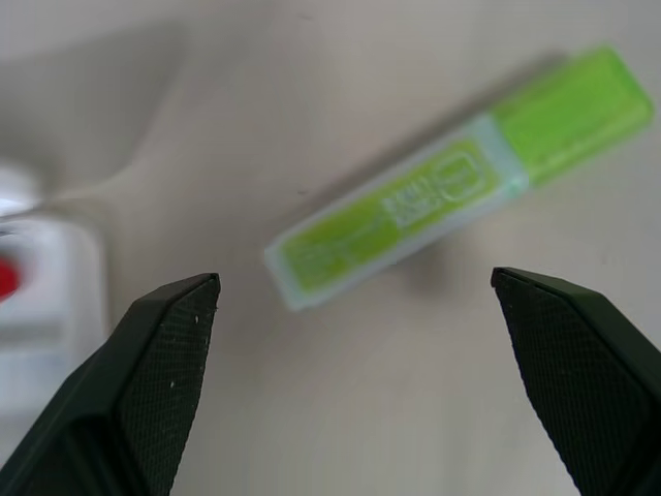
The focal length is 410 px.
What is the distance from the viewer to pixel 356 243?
10.7 centimetres

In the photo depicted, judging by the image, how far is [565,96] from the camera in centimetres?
9.9

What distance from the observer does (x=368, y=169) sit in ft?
0.40

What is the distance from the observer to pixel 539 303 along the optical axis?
0.263ft

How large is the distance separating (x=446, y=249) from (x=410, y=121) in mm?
39

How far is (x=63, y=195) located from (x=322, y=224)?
0.299ft

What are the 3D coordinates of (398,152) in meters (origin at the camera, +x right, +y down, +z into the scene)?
(0.021, -0.028, 0.119)

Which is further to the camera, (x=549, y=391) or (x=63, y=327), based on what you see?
(x=63, y=327)

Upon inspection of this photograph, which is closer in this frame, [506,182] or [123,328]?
[123,328]

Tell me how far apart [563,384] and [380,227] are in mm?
53

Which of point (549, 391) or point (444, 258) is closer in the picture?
point (549, 391)

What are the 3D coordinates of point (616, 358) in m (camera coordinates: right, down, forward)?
(0.044, 0.017, 0.061)

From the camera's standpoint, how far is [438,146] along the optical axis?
0.11 metres

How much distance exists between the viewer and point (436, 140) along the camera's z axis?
0.375 ft

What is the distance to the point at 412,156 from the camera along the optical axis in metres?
0.11

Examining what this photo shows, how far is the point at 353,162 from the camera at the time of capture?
12.2 cm

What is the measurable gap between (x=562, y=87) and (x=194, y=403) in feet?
0.37
